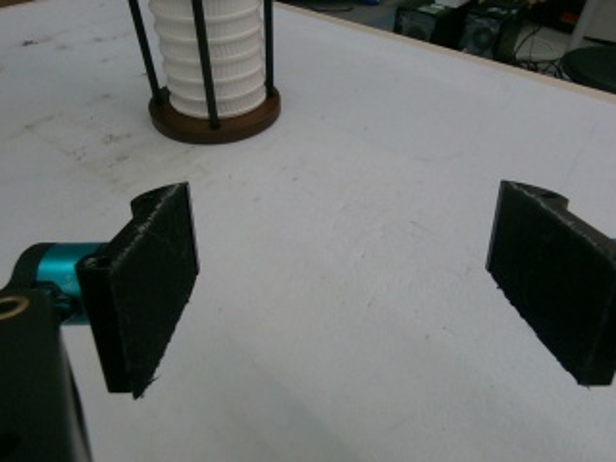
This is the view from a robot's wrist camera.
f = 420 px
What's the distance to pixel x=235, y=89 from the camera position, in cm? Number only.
31.0

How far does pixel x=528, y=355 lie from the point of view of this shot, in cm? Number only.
19.3

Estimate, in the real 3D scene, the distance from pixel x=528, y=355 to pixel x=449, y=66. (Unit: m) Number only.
0.332

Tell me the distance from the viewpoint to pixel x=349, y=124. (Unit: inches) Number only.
13.4

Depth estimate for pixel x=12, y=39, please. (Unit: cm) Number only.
46.5

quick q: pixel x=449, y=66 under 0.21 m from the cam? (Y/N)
N.

